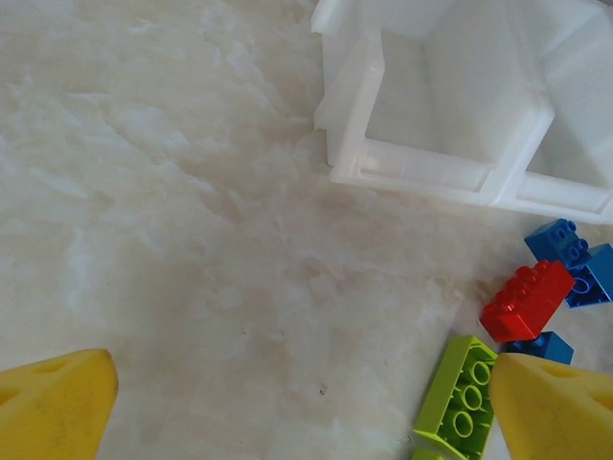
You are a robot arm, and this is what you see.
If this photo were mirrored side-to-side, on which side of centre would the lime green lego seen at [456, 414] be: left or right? Left.
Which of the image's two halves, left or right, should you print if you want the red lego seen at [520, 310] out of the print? Left.
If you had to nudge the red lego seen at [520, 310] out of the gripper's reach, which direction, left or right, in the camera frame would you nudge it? Right.
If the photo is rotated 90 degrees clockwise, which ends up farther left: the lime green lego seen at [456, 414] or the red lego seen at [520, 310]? The lime green lego.
